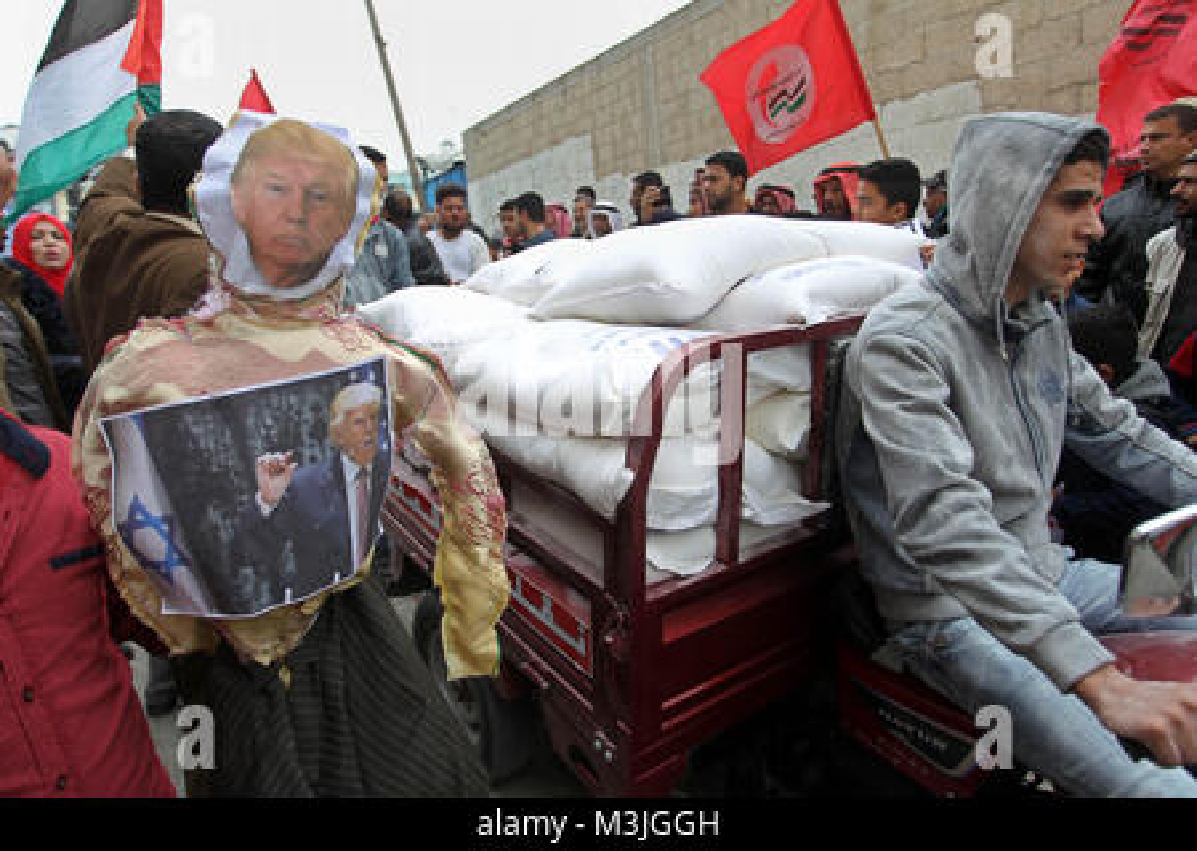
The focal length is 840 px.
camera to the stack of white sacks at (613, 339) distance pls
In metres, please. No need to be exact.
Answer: 1.81 metres
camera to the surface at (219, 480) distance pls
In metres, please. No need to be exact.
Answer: 1.03 metres
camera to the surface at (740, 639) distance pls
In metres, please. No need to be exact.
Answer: 1.58 metres
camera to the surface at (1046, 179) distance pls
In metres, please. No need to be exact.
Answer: 1.40 metres
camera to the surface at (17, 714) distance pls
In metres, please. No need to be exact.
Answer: 1.04 metres
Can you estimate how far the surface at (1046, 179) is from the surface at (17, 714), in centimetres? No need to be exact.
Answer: 169 centimetres
